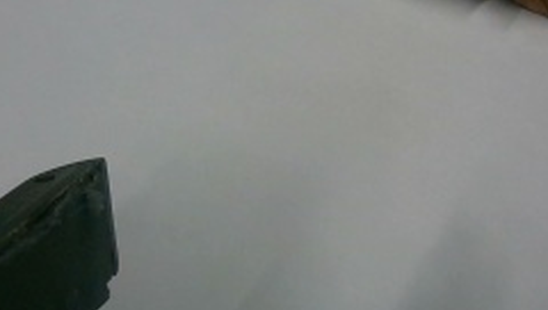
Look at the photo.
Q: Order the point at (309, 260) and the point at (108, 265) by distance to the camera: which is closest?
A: point at (108, 265)
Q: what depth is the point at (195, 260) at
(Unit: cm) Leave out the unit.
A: 13.8
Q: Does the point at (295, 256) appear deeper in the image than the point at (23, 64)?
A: No
